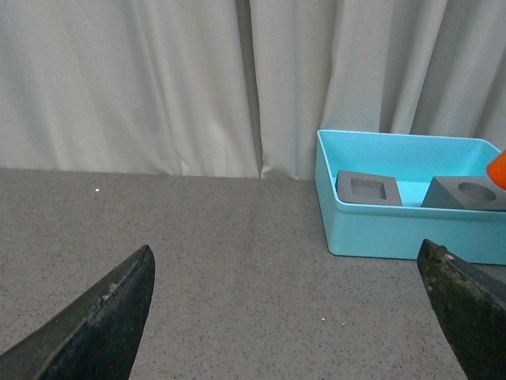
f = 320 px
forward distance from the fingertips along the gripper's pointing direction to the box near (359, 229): 269 millimetres
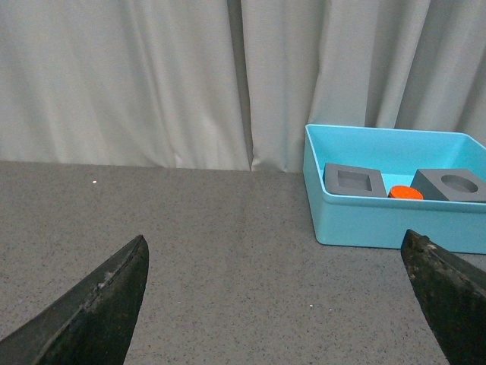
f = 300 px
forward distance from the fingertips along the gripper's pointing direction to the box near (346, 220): 270 millimetres
